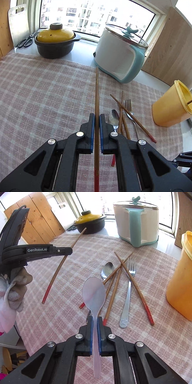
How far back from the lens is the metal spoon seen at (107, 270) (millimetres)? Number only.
243

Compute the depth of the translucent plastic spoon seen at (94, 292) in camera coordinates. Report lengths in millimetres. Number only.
128

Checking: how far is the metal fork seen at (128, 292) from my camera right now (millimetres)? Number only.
196

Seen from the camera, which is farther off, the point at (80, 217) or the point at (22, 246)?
point at (80, 217)

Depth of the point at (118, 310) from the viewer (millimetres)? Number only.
186

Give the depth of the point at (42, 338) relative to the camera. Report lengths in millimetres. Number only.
194

